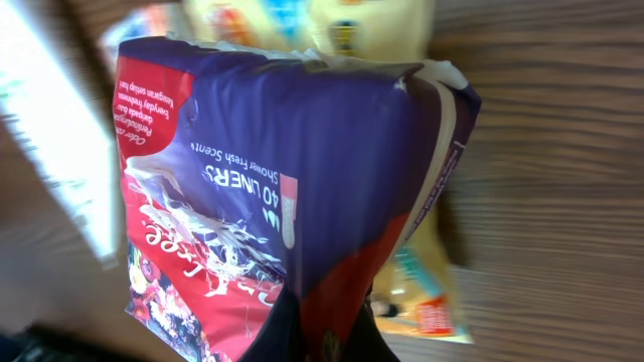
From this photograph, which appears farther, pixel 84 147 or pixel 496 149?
pixel 84 147

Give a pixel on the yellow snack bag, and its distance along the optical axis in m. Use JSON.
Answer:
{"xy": [432, 292], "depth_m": 0.198}

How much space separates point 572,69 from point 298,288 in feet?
0.497

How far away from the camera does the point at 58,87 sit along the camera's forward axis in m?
0.202

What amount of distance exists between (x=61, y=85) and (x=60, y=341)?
0.451 meters

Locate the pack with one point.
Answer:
(272, 172)

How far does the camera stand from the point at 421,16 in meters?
0.152

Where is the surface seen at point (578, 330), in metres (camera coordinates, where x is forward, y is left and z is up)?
(0.198, -0.159, -0.092)

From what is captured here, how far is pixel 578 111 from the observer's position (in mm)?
148

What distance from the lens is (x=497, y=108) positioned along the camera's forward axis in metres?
0.159

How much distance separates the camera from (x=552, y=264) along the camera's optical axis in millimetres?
185

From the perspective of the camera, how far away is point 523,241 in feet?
0.606

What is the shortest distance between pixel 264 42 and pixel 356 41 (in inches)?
2.03

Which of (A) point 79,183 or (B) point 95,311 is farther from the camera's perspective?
(B) point 95,311

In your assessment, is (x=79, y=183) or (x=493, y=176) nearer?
(x=493, y=176)

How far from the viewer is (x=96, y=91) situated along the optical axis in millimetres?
211

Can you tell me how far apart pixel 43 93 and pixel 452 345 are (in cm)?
32.4

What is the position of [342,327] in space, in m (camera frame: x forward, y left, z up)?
(0.073, -0.005, -0.033)

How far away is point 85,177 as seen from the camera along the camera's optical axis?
22.3 cm
